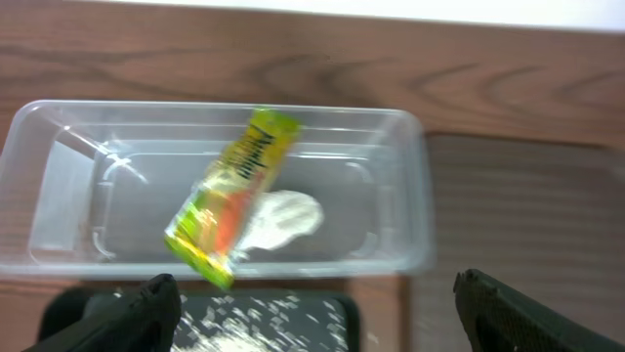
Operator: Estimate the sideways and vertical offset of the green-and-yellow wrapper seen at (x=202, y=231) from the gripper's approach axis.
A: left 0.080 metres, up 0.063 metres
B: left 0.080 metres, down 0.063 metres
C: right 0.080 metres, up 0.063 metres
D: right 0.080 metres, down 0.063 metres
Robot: B
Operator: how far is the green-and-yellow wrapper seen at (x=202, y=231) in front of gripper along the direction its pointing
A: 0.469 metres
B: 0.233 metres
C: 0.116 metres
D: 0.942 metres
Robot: C
